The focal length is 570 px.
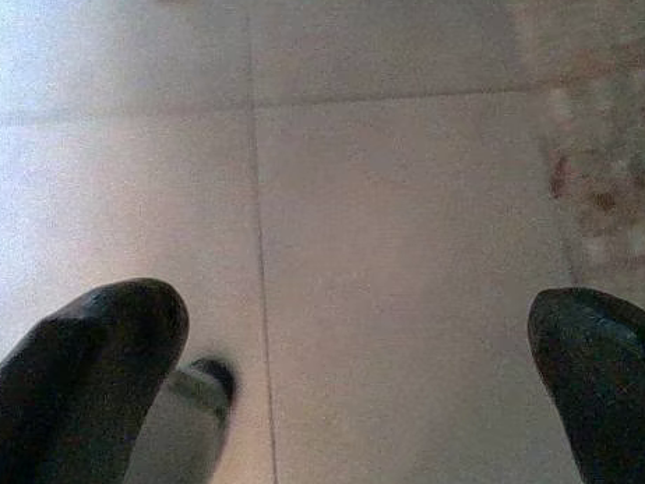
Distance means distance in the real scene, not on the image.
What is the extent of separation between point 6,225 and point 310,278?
357 mm

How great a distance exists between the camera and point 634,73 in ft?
2.294

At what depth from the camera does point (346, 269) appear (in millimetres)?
661

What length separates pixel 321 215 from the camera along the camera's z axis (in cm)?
66.1

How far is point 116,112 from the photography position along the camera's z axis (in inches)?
25.51

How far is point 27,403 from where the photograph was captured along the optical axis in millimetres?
62

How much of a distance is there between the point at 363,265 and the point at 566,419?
22.43 inches

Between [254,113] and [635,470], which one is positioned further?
[254,113]

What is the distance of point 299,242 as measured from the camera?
0.658 meters

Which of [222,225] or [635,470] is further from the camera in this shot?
[222,225]

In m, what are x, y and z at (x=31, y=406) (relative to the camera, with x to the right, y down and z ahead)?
(-0.033, 0.018, 0.061)

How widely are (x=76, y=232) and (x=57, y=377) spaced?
2.056 feet

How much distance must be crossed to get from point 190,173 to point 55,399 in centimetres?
60.9

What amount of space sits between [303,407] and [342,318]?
0.372 feet

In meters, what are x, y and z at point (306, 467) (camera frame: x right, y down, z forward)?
(-0.019, 0.265, 0.654)

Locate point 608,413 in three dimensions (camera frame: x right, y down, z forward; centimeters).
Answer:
(4.0, 2.4, 8.0)

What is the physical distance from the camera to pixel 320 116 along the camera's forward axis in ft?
2.183

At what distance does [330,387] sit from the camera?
0.656 m

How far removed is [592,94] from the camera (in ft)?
2.290

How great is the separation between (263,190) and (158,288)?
56.1 cm

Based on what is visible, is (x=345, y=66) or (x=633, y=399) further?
(x=345, y=66)
